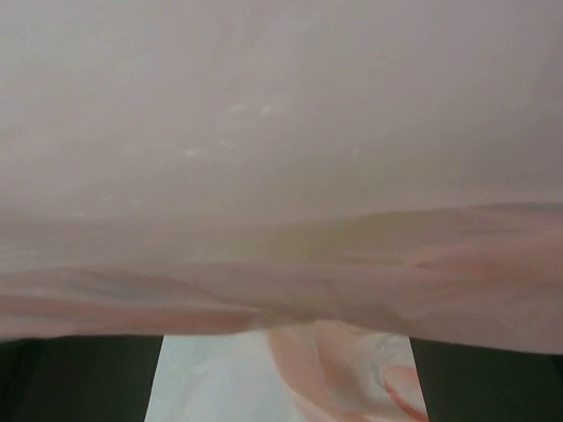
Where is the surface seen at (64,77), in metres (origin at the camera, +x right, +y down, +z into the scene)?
(-0.105, -0.064, 0.196)

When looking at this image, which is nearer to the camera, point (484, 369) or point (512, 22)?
point (484, 369)

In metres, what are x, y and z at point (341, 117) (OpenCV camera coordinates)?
(0.023, -0.037, 0.159)

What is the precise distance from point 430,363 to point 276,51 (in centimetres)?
13.2

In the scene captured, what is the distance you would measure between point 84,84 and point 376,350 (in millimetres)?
179

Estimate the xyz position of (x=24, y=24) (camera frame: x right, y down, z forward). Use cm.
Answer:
(-12.5, -9.0, 19.7)

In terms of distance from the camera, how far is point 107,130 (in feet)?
0.630

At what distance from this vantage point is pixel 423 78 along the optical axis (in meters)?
0.142

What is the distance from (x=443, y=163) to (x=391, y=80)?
0.036 metres

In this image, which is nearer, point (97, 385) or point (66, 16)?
point (97, 385)

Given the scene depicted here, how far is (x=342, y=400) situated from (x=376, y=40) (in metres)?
0.153

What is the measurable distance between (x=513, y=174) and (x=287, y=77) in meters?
0.093

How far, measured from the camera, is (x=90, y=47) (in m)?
0.192

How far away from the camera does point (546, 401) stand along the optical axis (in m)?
0.062

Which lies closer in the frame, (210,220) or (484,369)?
(484,369)

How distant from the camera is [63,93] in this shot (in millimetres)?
197

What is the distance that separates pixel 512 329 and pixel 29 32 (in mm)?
232

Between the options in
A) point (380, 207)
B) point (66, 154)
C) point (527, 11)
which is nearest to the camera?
point (527, 11)

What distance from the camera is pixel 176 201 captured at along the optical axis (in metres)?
0.182

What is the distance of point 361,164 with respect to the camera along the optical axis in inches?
6.21

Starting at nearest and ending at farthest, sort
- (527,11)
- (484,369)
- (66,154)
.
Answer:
(484,369) → (527,11) → (66,154)

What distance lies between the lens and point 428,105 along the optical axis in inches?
5.58

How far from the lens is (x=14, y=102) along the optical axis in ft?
0.660
